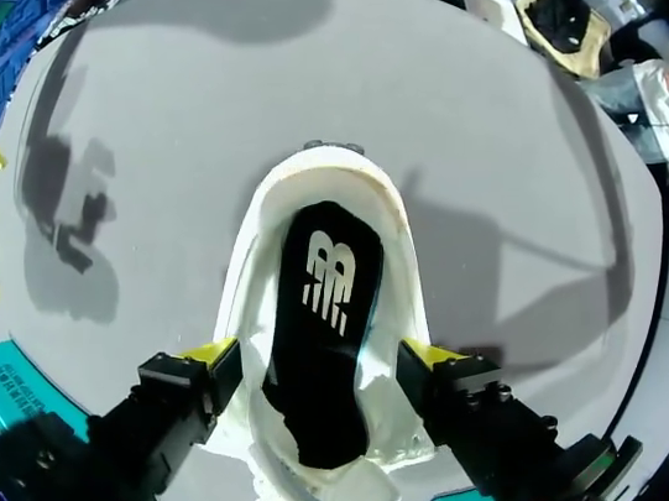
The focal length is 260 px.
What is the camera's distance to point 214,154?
18.3cm

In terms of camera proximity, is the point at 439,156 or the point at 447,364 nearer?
the point at 447,364

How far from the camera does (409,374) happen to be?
0.287ft

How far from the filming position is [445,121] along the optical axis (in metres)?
0.19

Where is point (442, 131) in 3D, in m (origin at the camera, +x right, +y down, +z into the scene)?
(0.091, -0.100, 0.192)

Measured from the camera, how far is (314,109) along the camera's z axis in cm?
18.6

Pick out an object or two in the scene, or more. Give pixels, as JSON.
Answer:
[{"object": "black insole", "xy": [329, 322]}]

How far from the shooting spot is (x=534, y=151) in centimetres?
19.9

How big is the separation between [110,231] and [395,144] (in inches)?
10.47

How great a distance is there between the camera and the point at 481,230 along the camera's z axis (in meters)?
0.20

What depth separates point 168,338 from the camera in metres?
0.19

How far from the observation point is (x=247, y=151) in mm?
184

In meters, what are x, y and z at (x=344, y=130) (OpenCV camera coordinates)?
(0.008, -0.093, 0.188)

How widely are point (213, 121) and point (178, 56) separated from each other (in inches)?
4.19

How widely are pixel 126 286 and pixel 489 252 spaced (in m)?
0.32

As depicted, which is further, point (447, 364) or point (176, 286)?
point (176, 286)

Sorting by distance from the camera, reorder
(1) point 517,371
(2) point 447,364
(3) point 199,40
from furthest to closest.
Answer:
(1) point 517,371
(3) point 199,40
(2) point 447,364

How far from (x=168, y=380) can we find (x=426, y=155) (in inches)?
8.44
